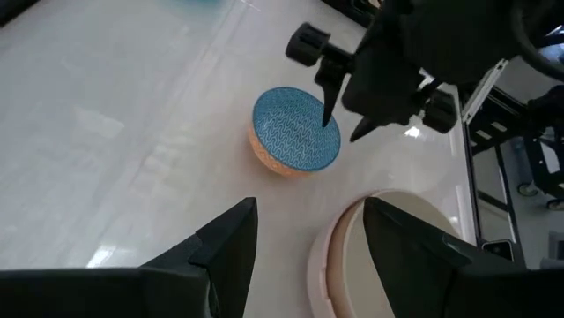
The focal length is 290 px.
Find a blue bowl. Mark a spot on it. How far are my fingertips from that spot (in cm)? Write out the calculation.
Where the fingertips would meet: pixel (311, 211), depth ~ 11.0 cm
Blue bowl: pixel (302, 145), depth ~ 35.7 cm
Ahead = object depth - fingertip depth = 35.7 - 11.0 = 24.7 cm
Right of the fingertips ~ 1.2 cm
Down from the fingertips ~ -3.9 cm
Distance = sqrt(ahead**2 + right**2 + down**2) = sqrt(24.7**2 + 1.2**2 + (-3.9)**2) = 25.0 cm
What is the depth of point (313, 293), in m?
0.273
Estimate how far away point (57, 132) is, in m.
0.291
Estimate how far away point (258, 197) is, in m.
0.358
